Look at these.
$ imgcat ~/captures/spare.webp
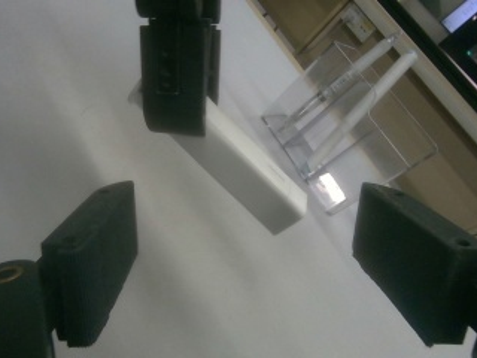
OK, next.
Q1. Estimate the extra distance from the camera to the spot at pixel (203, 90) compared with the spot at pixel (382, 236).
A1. Estimated 24 mm.

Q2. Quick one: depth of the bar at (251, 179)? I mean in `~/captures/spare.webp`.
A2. About 139 mm from the camera.

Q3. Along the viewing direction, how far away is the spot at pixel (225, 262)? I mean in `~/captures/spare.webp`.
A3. 207 mm from the camera.

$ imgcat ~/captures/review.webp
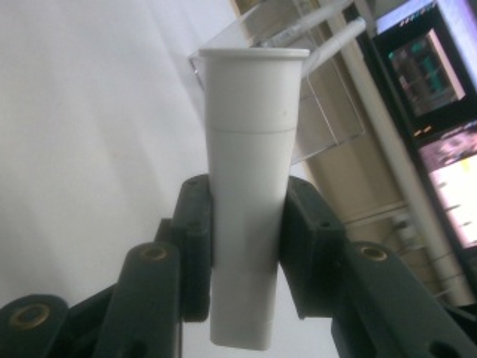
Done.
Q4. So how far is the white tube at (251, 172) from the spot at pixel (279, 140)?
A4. Roughly 10 mm in a straight line.

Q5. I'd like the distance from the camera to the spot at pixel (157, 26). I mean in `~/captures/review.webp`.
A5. The spot at pixel (157, 26) sits about 267 mm away.

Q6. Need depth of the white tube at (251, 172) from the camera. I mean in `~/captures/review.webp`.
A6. Maybe 81 mm.

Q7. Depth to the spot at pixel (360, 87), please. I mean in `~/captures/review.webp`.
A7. Looks like 1425 mm.

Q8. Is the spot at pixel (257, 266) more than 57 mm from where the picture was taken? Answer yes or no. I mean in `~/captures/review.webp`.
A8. Yes.

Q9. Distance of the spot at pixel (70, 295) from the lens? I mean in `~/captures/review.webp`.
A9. It's roughly 127 mm from the lens.

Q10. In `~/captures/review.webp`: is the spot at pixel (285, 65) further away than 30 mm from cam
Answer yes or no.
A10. Yes.

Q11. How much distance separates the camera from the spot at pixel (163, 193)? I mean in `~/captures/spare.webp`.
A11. 206 mm from the camera.

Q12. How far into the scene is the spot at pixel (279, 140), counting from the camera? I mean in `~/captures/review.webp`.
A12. The depth is 81 mm.

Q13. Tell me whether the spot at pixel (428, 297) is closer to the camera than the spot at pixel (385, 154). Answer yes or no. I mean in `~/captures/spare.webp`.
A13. Yes.

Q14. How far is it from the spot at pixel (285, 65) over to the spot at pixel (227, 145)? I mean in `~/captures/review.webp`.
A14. approx 23 mm

